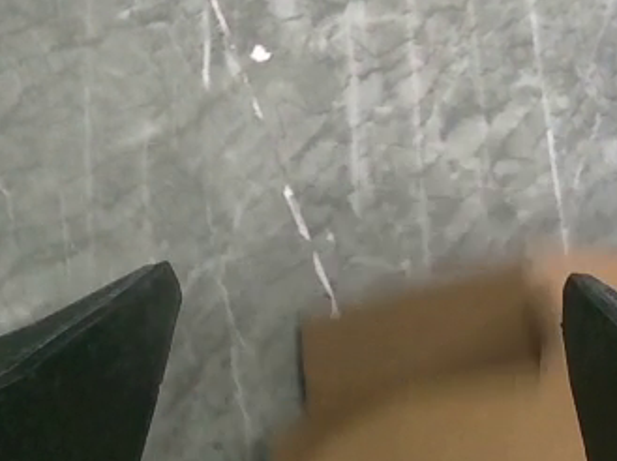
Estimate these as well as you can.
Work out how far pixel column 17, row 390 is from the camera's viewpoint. 0.094 meters
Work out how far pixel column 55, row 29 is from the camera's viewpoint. 0.199 meters
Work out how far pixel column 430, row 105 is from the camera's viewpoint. 0.269 meters
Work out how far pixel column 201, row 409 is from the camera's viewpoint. 0.202 meters
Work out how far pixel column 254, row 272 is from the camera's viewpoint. 0.218 meters
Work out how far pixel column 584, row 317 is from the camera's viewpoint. 0.128 meters
